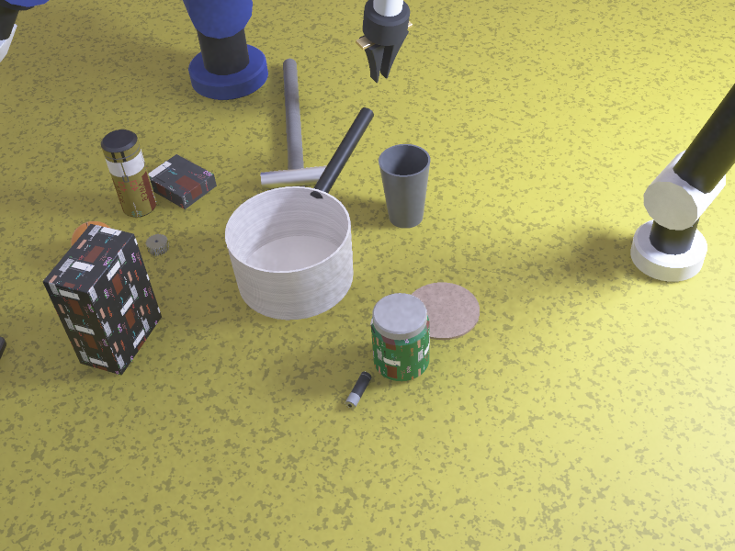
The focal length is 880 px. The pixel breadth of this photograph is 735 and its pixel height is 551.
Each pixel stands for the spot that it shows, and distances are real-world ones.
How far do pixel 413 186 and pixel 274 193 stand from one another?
19.8cm

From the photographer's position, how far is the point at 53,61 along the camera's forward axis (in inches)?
66.58

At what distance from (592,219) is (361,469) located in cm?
53.5

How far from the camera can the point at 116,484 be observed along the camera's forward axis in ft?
3.41

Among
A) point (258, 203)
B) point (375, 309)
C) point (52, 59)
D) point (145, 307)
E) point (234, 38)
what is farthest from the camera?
point (52, 59)

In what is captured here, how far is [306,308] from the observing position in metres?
1.19

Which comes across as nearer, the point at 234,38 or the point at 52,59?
the point at 234,38

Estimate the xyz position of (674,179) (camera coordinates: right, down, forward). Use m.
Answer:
(0.388, -0.121, 1.115)

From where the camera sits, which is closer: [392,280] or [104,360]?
[104,360]

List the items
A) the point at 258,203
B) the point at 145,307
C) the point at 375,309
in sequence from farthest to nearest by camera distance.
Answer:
the point at 258,203 > the point at 145,307 > the point at 375,309

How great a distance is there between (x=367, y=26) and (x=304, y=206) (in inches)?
11.26

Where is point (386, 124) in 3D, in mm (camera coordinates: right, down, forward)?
(32, -256, 1499)

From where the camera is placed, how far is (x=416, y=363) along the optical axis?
1097 mm

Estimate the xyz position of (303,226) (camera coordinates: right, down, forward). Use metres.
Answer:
(-0.094, -0.072, 1.300)

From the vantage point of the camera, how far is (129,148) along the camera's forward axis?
1276 millimetres

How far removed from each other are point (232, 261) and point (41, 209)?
1.322ft

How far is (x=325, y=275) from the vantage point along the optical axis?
1165 millimetres

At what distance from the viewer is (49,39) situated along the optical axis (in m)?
1.75

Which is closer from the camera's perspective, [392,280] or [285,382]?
[285,382]

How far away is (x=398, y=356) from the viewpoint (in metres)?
1.08

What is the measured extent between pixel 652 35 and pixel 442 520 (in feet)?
3.52

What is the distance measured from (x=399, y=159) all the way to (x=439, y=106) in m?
0.27

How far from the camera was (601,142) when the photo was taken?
1434 millimetres
